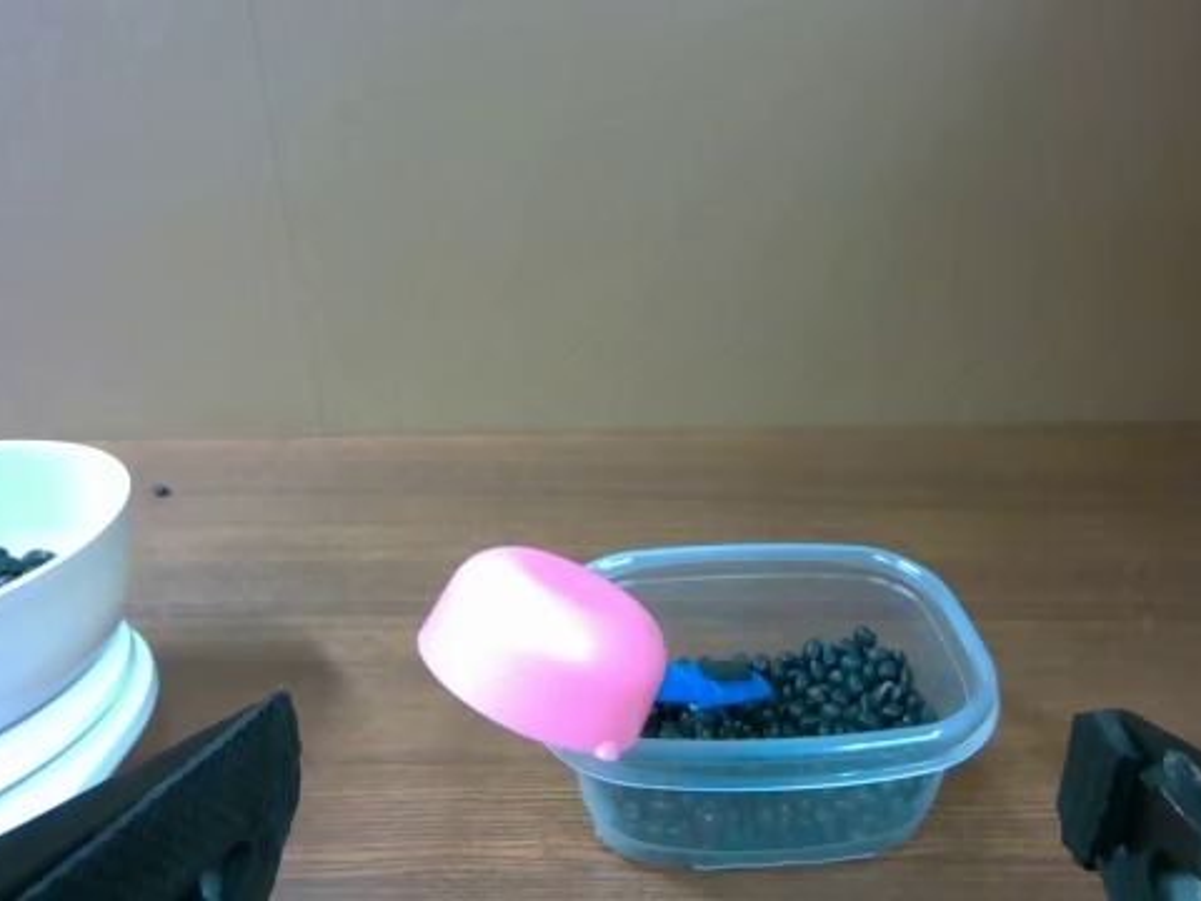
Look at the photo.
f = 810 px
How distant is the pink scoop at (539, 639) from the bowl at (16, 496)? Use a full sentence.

distance from the bowl at (16, 496) to the pink scoop at (539, 639) is roughly 31.0 cm

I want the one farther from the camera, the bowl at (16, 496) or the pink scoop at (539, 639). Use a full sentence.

Measured from the camera, the farther of the bowl at (16, 496) and the pink scoop at (539, 639) is the bowl.

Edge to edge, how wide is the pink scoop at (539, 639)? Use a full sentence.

A gripper closing on the pink scoop at (539, 639) needs an opening of about 6.7 cm.

